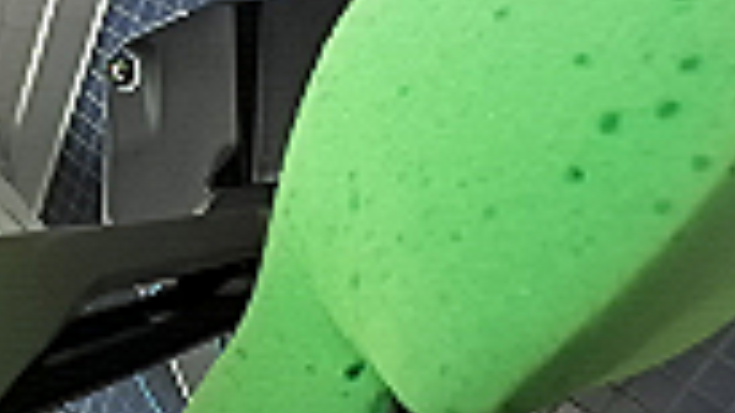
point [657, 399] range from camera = 63 cm
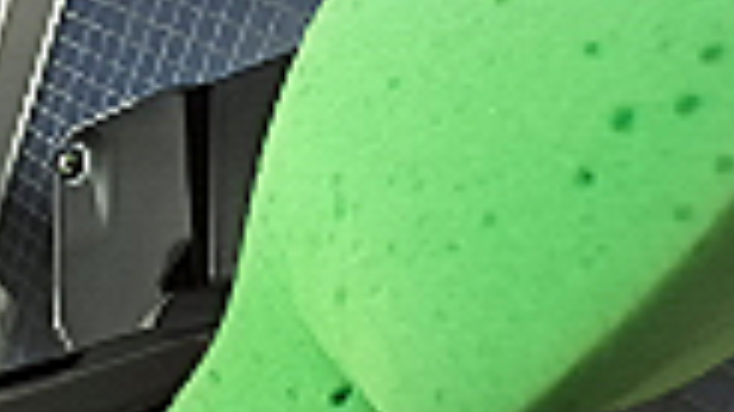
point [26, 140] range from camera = 112 cm
